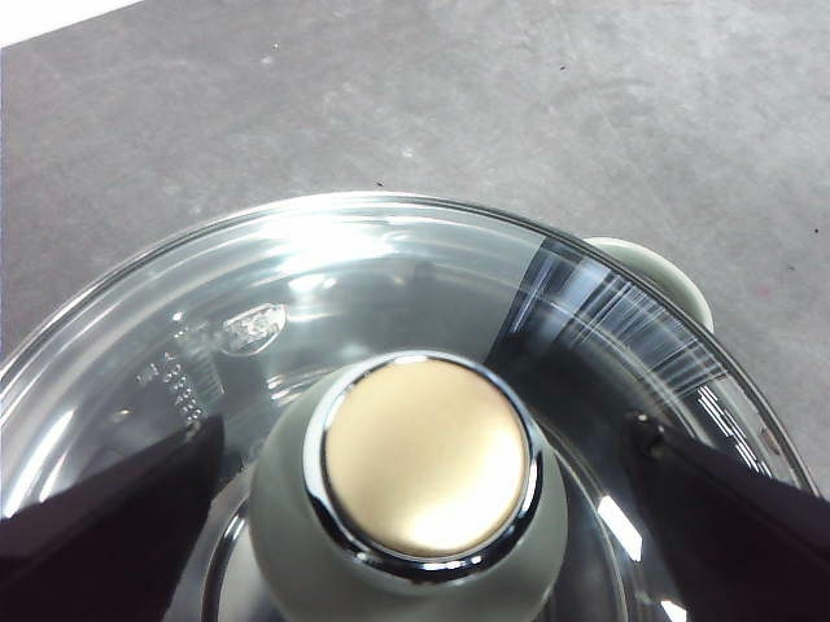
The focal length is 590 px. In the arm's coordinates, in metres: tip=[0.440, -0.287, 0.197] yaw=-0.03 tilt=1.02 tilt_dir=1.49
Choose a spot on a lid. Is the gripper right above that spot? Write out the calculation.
Lid: at (226, 320)
Going straight down, the gripper lands at: (424, 430)
Error right in the image ~ -0.064 m
Error up in the image ~ 0.061 m
Image right, in the arm's axes = (cos(yaw), sin(yaw)) = (cos(-0.03), sin(-0.03)) = (1.000, -0.030)
Image up, in the arm's axes = (-sin(yaw), cos(yaw)) = (0.030, 1.000)
Move = error right * image right + error up * image up = -0.064 * (1.000, -0.030) + 0.061 * (0.030, 1.000) = (-0.062, 0.063) m
Target = tip + move = (0.440, -0.287) + (-0.062, 0.063) = (0.378, -0.224) m
Distance to move = sqrt((-0.062)**2 + 0.063**2) = 0.088 m
Lined up (within 0.02 m)? 0.088 >= 0.02, so no
